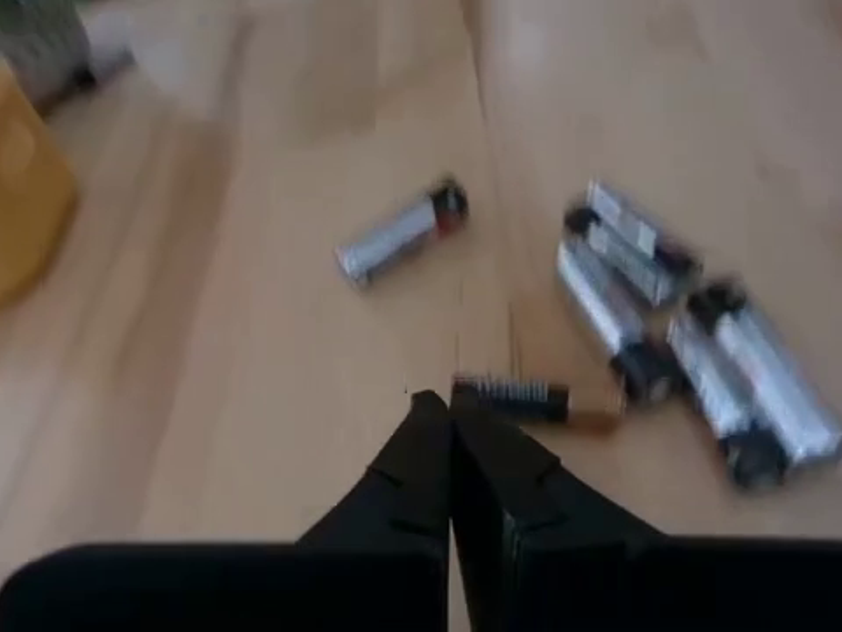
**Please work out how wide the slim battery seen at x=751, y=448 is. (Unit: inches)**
Around 0.5 inches across.

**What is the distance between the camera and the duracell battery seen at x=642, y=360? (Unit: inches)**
That's 5.6 inches.

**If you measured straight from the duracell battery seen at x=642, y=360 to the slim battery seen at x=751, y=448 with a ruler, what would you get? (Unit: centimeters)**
Approximately 3.0 centimeters.

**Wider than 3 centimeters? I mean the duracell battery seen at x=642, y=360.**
No

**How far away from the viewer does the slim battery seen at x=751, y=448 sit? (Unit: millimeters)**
Maybe 125 millimeters.

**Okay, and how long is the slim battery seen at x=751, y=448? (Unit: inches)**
It comes to about 1.8 inches.

